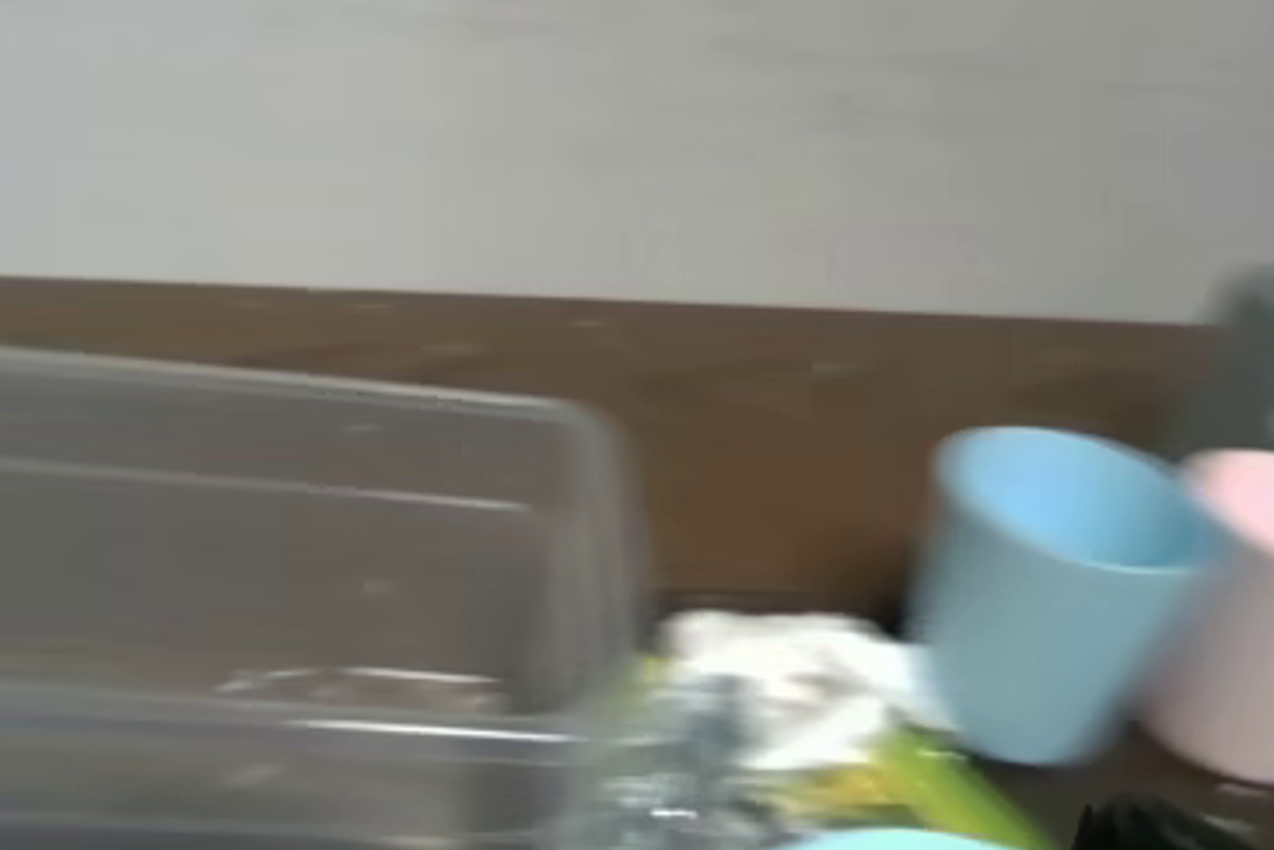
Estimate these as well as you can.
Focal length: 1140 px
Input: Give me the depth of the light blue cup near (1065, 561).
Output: Roughly 29.4 cm.
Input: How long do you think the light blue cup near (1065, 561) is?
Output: Roughly 10.1 cm.
